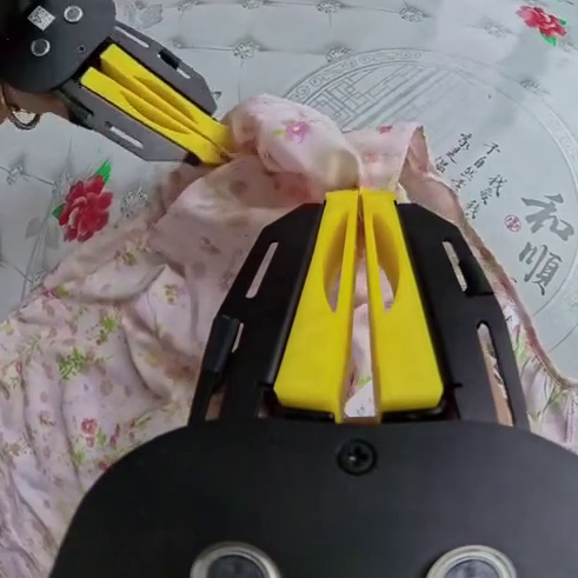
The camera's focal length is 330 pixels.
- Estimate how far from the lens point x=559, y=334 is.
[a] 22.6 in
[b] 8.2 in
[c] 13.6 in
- [b] 8.2 in
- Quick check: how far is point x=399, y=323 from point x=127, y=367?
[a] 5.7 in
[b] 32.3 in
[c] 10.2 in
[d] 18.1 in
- [c] 10.2 in
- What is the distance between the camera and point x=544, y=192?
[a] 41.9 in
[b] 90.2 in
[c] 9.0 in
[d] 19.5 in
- [c] 9.0 in
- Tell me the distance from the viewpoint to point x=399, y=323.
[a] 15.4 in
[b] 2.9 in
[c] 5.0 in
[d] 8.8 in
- [b] 2.9 in
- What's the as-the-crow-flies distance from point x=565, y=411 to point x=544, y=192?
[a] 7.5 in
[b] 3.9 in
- [a] 7.5 in
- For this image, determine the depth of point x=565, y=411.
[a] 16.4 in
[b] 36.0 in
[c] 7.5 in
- [c] 7.5 in
